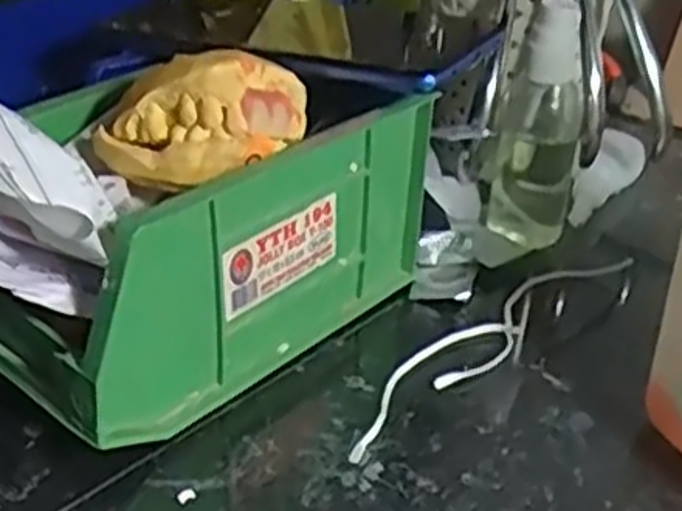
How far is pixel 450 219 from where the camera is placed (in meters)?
0.440

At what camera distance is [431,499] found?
308mm

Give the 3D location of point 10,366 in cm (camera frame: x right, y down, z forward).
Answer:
(-11.7, 3.9, 33.3)

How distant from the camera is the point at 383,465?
31.9 centimetres

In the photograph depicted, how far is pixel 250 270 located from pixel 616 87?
1.047 ft

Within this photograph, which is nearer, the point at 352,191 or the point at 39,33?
the point at 352,191

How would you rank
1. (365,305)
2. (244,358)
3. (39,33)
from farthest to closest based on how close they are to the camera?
1. (39,33)
2. (365,305)
3. (244,358)

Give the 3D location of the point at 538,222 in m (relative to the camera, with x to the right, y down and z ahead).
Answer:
(0.090, -0.015, 0.442)

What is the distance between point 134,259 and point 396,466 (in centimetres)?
11.2

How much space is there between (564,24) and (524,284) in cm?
10.9

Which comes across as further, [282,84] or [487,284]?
[487,284]

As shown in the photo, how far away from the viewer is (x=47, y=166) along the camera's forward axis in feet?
0.950

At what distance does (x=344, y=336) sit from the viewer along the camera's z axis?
38.4 centimetres

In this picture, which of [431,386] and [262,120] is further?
[431,386]

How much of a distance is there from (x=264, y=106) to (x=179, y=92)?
2.9cm

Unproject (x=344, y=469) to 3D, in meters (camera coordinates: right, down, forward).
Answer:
(0.001, 0.071, 0.316)

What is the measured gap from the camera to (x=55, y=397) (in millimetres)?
311

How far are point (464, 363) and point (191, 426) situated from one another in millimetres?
106

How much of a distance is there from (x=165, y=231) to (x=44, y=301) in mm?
46

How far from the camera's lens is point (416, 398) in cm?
34.8

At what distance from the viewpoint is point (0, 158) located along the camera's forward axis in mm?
283

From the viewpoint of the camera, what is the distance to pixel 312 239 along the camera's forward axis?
0.352 metres

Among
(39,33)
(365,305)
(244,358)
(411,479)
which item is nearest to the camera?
(411,479)
